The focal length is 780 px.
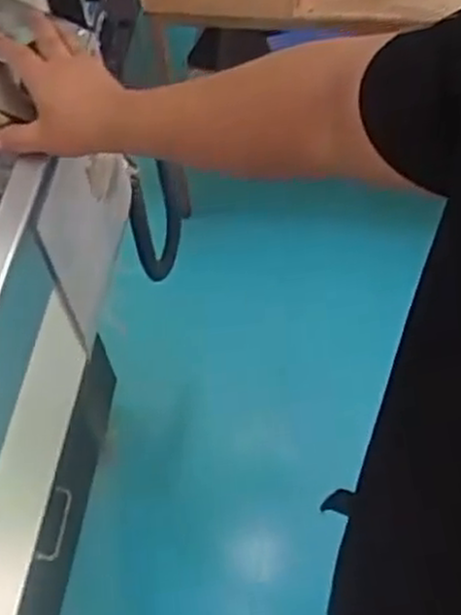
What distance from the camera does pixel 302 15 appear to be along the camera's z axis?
1.26 meters

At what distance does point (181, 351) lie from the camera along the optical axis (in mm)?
1356

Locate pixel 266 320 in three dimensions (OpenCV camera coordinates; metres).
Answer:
(0.062, 0.021, 1.370)

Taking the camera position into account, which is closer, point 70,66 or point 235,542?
point 70,66

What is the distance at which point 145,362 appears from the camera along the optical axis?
1342mm

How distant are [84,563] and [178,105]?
98.2 centimetres

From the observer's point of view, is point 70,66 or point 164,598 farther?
point 164,598

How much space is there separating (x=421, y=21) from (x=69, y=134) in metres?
0.84

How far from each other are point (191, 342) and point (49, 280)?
2.201 ft

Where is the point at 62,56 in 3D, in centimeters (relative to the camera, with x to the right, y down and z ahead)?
(-14.8, -22.1, 67.1)

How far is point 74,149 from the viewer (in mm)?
645

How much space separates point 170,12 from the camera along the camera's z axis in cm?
125.8

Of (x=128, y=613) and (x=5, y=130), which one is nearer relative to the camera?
(x=5, y=130)

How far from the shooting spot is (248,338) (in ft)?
4.51

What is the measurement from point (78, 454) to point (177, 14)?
2.479 ft

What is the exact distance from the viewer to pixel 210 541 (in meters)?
1.38

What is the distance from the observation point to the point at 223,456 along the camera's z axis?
1.40 meters

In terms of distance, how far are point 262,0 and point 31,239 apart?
2.715 ft

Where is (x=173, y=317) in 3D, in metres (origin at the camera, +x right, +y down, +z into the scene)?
(-0.099, 0.016, 1.332)

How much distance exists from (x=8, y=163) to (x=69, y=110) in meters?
0.12

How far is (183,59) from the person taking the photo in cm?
164.7
